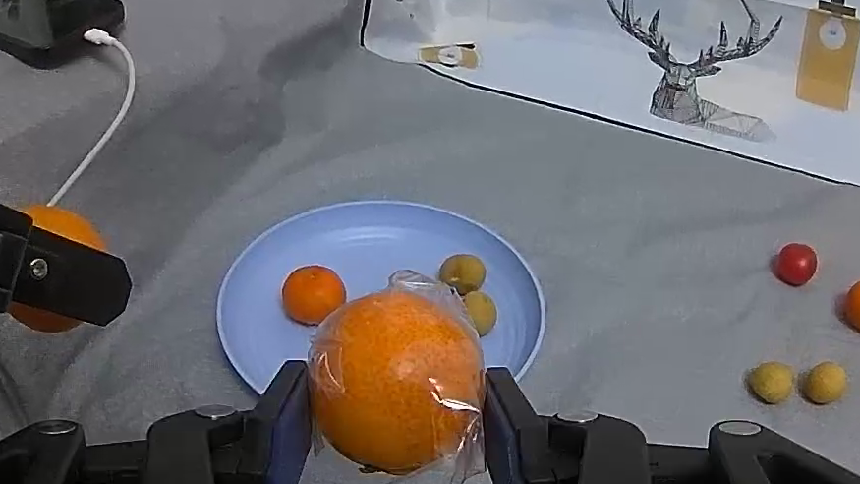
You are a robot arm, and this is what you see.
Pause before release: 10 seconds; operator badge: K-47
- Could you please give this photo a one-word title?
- Fruit
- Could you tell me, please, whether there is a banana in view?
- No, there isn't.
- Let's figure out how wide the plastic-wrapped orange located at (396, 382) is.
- Somewhere near 3.0 cm.
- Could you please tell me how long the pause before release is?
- The pause before release is 10 seconds.
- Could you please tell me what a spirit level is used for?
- A spirit level is used to check whether a surface is perfectly horizontal or vertical.
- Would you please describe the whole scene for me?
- A gripper holds an orange wrapped in clear plastic above a light blue plate on a grey cloth. The plate has a small orange fruit and two small greenish-yellow round items on it, and more small round items lie on the cloth to the right. A white cable is at the upper left, and a white item printed with a deer drawing is at the top.
